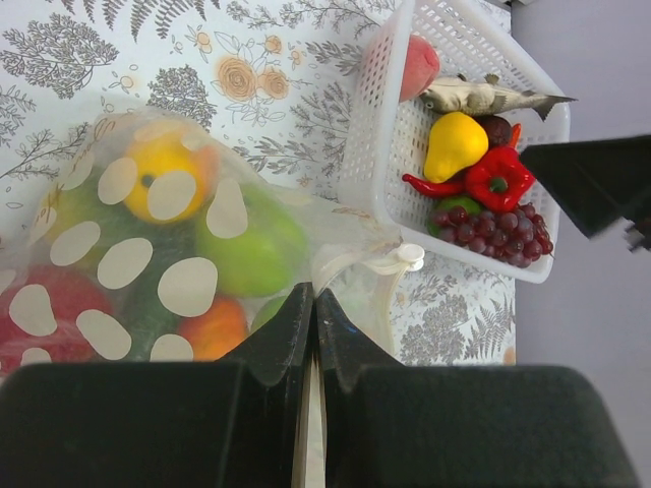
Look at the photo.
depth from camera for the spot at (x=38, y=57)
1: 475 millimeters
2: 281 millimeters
2
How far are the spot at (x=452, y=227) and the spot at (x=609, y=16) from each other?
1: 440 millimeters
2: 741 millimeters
1
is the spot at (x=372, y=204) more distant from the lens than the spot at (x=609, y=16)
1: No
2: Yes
1
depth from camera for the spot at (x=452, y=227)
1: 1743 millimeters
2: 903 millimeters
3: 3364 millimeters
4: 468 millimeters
4
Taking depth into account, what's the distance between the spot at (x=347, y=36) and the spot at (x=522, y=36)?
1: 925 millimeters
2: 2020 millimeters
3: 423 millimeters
3
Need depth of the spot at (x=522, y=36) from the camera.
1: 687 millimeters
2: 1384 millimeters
1
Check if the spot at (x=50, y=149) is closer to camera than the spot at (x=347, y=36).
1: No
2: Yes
2
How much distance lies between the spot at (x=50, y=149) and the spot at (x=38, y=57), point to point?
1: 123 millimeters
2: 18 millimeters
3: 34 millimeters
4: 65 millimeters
4
